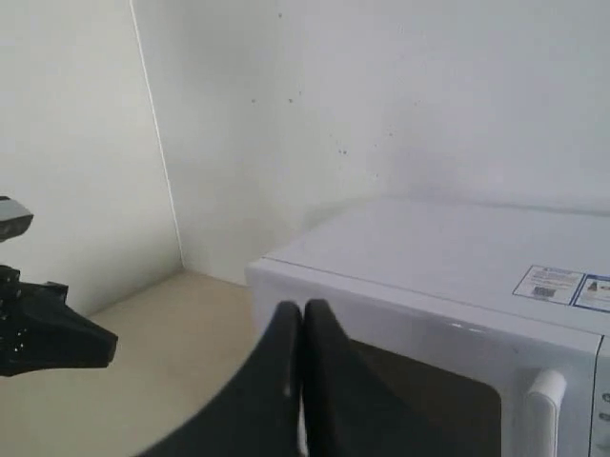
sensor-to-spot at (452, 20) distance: 642 mm
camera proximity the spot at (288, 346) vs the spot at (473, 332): the spot at (288, 346)
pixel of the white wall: (286, 113)
